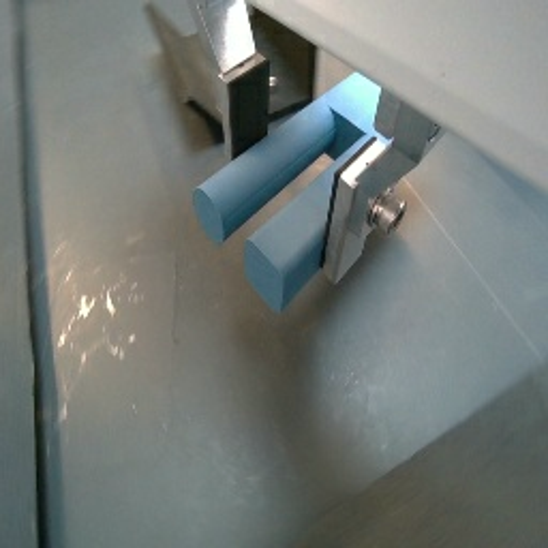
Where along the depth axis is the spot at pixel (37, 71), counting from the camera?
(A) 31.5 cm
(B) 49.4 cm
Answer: A
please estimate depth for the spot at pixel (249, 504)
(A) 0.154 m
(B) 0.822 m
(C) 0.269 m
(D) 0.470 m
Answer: A
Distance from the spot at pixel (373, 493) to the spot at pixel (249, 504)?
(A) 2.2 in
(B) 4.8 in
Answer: A
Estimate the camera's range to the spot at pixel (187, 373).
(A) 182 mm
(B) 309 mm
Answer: A
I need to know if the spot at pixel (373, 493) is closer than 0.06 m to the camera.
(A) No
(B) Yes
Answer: A
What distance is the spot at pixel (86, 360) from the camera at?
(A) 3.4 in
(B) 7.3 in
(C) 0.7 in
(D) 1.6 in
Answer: B
